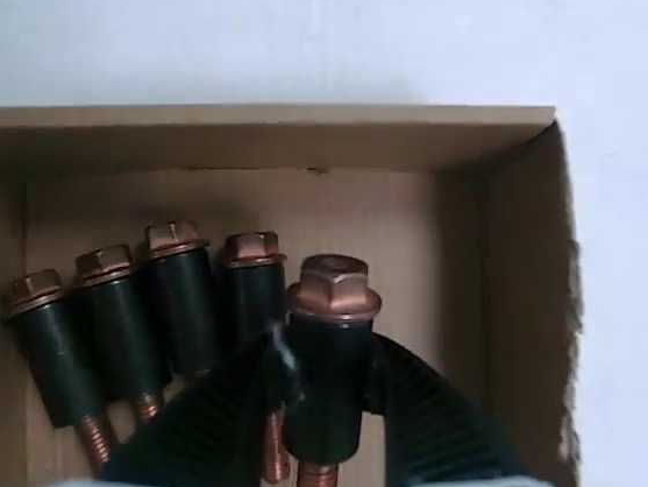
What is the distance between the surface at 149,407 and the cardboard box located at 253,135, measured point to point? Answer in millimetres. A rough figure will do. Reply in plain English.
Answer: The straight-line distance between the surface at 149,407 and the cardboard box located at 253,135 is 92 mm.
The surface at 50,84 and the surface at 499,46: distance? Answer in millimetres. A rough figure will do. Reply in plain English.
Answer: A straight line from the surface at 50,84 to the surface at 499,46 would be 153 mm long.
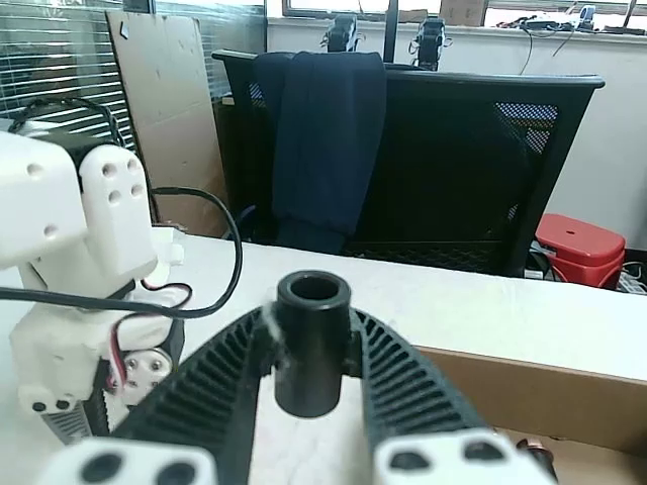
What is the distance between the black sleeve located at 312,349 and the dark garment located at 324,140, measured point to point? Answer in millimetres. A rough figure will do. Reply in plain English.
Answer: The straight-line distance between the black sleeve located at 312,349 and the dark garment located at 324,140 is 519 mm.
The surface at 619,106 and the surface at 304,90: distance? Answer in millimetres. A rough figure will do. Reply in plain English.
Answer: A straight line from the surface at 619,106 to the surface at 304,90 would be 2236 mm long.
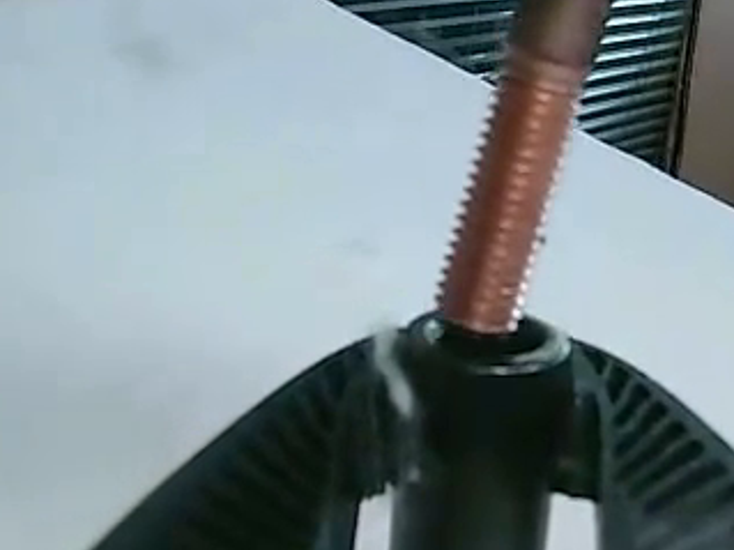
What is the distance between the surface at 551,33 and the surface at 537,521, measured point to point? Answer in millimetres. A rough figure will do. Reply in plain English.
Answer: The straight-line distance between the surface at 551,33 and the surface at 537,521 is 57 mm.
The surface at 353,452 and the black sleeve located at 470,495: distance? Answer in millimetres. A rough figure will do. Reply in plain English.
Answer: A straight line from the surface at 353,452 to the black sleeve located at 470,495 would be 15 mm long.
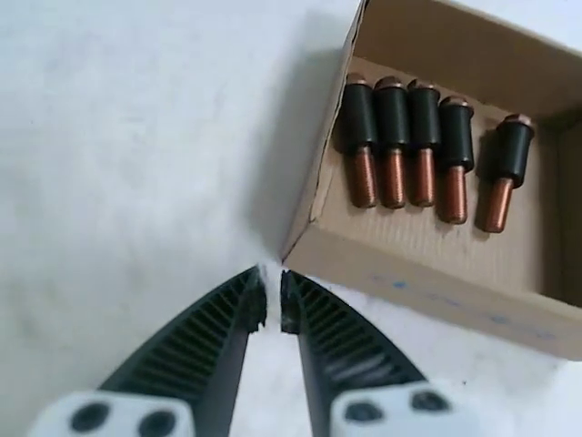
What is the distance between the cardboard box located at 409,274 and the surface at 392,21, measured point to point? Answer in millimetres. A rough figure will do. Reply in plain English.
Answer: The straight-line distance between the cardboard box located at 409,274 and the surface at 392,21 is 146 mm.
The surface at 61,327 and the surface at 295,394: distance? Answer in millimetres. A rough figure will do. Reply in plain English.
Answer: A straight line from the surface at 61,327 to the surface at 295,394 would be 101 mm long.
